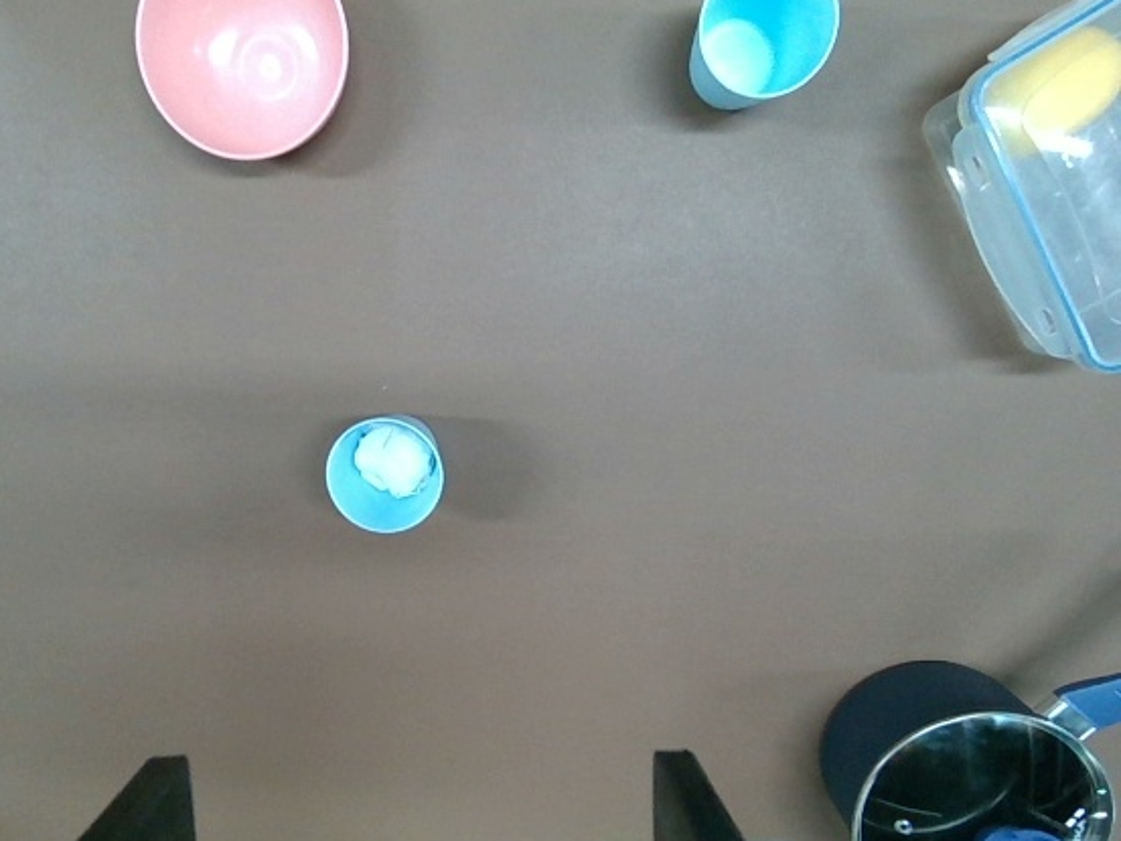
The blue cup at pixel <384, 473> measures 8.3 centimeters across.
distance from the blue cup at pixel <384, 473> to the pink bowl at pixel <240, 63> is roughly 29.4 centimeters
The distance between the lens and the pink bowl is 52.4 centimeters.
